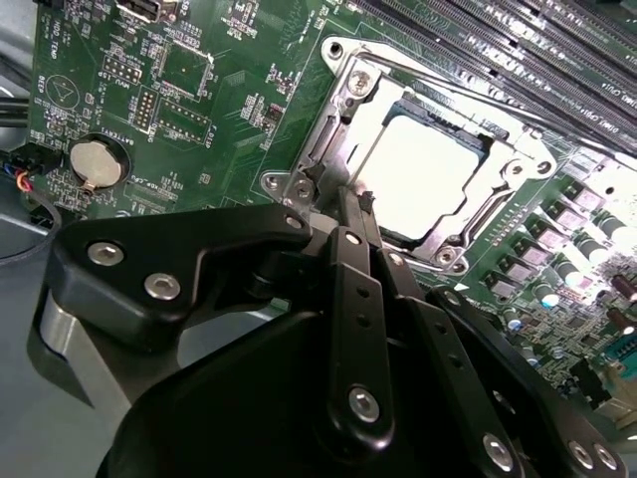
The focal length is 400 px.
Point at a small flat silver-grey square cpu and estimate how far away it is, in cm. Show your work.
Position in the image: (423, 177)
Opposite edges: (389, 229), (439, 133)
Size in the image = √((439 − 389)² + (229 − 133)²) = 108 px
Actual size ≈ 4.3 cm
Distance from the camera = focal length × actual size ÷ size in the image = 400 × 4.3 ÷ 108 = 15.9 cm
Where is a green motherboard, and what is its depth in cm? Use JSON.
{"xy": [148, 109], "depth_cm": 14.9}
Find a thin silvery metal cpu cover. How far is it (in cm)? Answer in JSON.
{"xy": [518, 175], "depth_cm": 15.1}
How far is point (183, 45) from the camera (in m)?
0.14
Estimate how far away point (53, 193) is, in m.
0.17
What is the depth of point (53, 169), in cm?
15.8
